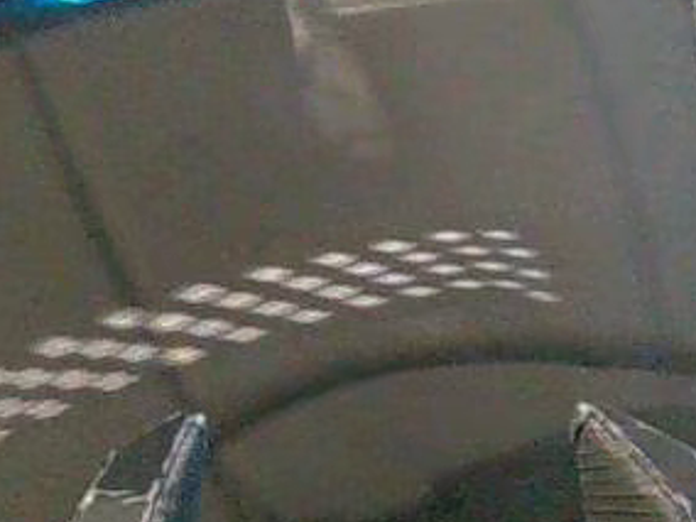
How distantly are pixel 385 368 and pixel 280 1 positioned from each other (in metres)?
0.128

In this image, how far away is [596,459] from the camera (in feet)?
0.339

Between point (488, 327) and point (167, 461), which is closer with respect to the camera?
point (167, 461)

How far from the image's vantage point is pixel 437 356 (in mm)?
350

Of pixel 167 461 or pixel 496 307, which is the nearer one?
pixel 167 461

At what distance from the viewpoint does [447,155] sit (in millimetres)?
342

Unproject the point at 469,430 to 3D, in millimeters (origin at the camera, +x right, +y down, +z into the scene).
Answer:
(43, 61, 358)

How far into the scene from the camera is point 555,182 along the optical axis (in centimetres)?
35.5

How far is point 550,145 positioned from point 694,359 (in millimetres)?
101

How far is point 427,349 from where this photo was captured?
13.74 inches

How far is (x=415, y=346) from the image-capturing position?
34.7 centimetres

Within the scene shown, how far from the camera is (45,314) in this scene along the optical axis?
30.6 cm

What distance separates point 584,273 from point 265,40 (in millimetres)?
141

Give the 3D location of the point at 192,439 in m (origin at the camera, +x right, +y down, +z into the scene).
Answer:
(-0.016, 0.018, 0.099)

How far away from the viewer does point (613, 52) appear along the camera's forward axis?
0.356 meters
